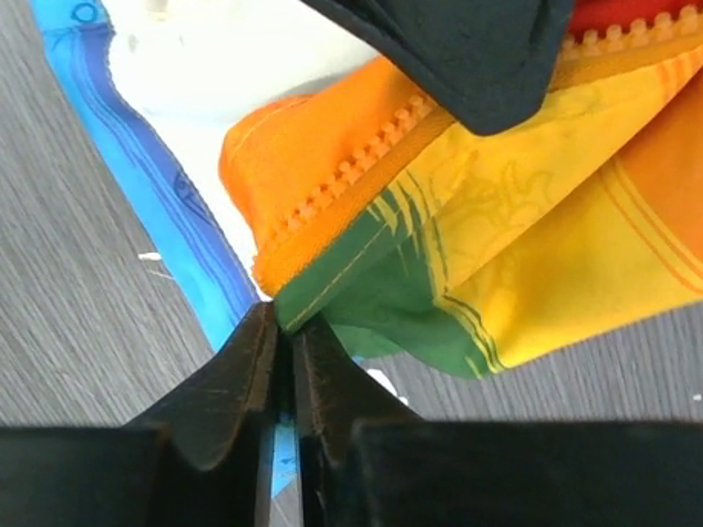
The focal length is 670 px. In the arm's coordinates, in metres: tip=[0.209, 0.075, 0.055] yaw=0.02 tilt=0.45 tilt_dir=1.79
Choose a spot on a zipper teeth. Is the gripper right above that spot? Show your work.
Zipper teeth: at (693, 20)
Where the gripper would land: (301, 227)
Gap right in the picture ~ 0.068 m
Gap up in the picture ~ 0.066 m
Picture right, in the arm's axes = (cos(yaw), sin(yaw)) = (cos(0.02), sin(0.02)) = (1.000, 0.020)
Picture up, in the arm's axes = (-sin(yaw), cos(yaw)) = (-0.020, 1.000)
Move = gap right * picture right + gap up * picture up = 0.068 * (1.000, 0.020) + 0.066 * (-0.020, 1.000) = (0.067, 0.067) m
Goal = tip + move = (0.209, 0.075) + (0.067, 0.067) = (0.276, 0.142) m
Distance to move = sqrt(0.067**2 + 0.067**2) = 0.095 m
Lined up (within 0.02 m)? 0.095 >= 0.02, so no
